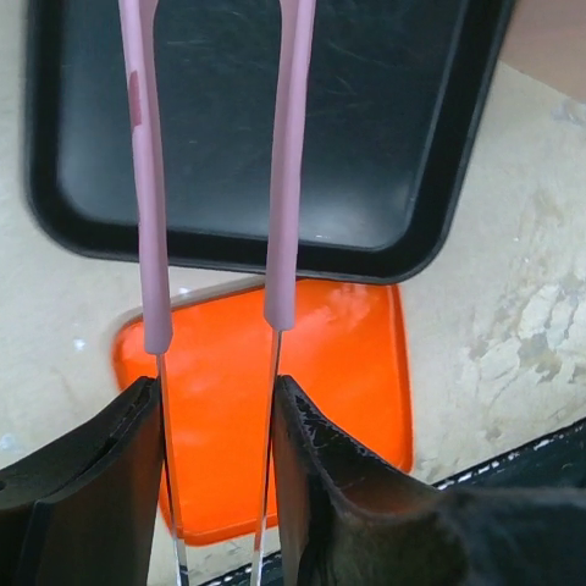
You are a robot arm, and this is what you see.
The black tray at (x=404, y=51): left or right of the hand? right
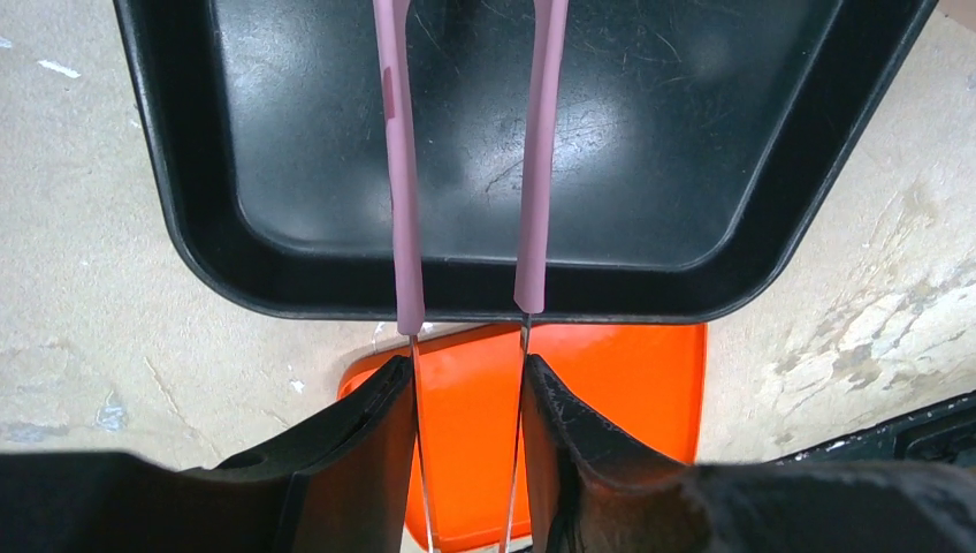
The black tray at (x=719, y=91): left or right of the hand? right
